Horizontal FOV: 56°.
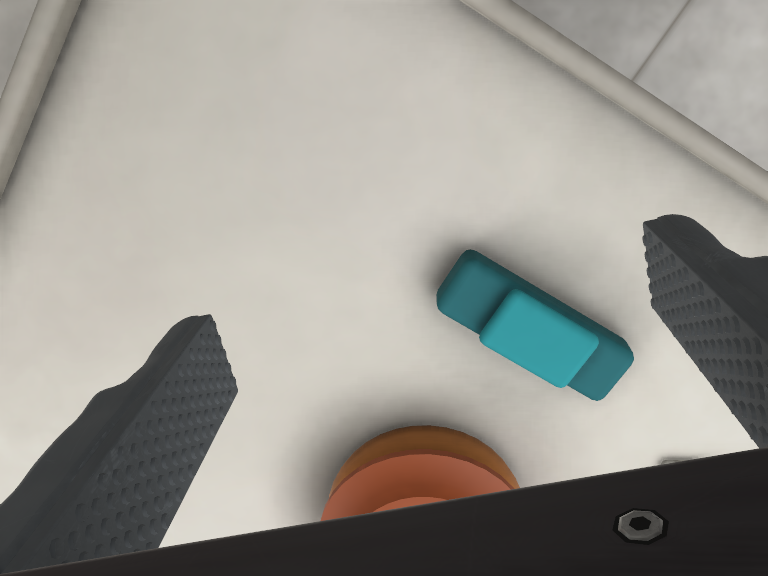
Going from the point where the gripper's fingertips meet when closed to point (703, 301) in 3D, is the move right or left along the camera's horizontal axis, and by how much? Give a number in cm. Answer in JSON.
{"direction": "right", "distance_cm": 5.0}

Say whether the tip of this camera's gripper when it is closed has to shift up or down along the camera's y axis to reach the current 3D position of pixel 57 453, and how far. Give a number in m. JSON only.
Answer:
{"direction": "down", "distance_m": 0.024}

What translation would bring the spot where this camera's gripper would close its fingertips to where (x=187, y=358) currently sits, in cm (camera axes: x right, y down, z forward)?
(-5.8, 1.1, -1.6)

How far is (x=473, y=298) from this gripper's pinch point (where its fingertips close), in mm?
197

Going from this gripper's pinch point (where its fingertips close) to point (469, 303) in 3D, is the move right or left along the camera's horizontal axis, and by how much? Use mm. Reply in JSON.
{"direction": "right", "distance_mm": 34}

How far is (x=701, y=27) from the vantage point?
3.710ft

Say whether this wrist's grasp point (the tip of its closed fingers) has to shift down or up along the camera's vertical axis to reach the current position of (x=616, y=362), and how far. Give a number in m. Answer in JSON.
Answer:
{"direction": "down", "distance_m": 0.034}

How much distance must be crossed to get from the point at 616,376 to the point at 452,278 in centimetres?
10.5

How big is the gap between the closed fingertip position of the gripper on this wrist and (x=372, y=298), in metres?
0.226

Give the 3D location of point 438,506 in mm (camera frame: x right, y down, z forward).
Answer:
(6, 23, 74)

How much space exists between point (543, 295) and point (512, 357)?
0.038m

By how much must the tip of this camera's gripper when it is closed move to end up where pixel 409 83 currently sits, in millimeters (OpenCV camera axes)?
(2, -111, 182)

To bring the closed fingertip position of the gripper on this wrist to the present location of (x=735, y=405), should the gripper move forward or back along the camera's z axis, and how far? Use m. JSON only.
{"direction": "back", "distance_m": 0.055}

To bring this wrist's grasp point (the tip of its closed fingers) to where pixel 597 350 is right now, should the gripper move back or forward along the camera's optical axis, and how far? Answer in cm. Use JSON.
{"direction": "forward", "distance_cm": 20.0}

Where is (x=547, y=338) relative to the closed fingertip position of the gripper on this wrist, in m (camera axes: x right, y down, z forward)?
(0.074, 0.020, 0.189)

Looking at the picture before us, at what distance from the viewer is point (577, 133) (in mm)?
371

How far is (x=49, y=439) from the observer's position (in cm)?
45.8

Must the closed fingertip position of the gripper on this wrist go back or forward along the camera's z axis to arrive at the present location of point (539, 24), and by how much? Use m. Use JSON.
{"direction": "forward", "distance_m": 0.147}

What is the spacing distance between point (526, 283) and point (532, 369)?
1.84 inches

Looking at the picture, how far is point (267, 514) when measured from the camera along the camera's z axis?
46.9 centimetres
